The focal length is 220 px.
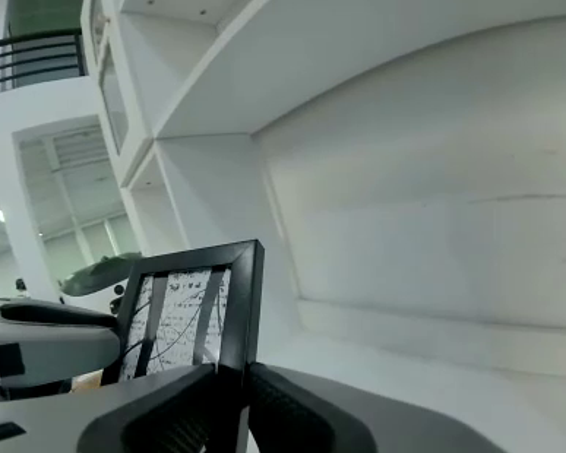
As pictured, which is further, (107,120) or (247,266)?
(107,120)

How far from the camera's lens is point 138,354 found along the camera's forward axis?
0.338 ft

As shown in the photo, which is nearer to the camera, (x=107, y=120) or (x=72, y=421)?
(x=72, y=421)

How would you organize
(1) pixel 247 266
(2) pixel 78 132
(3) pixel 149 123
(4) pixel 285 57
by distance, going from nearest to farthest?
(1) pixel 247 266 → (4) pixel 285 57 → (3) pixel 149 123 → (2) pixel 78 132

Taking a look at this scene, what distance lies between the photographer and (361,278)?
0.454 metres

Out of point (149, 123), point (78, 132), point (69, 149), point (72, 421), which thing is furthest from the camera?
point (69, 149)

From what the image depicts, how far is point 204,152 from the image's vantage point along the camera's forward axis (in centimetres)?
40.5

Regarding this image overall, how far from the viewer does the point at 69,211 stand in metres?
2.667

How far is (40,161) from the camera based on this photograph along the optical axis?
61.98 inches

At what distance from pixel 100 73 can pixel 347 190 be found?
0.686 metres

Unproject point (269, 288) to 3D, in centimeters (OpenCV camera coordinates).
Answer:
(-2.8, 14.4, 49.9)

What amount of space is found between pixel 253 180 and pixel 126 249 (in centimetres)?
461.8

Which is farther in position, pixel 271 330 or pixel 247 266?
pixel 271 330

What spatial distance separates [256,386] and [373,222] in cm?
38.1

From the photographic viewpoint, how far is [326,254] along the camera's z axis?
0.497 meters

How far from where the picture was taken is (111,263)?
0.900 metres

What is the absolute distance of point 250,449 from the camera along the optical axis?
242 mm

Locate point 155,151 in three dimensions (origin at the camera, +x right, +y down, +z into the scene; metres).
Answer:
(-0.217, -0.140, 0.339)

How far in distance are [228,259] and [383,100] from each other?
0.375 m

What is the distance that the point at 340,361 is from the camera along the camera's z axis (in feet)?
1.384

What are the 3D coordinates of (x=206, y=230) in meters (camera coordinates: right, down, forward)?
(-0.140, 0.005, 0.391)

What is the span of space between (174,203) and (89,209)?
13.359 ft

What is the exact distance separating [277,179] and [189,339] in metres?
0.455
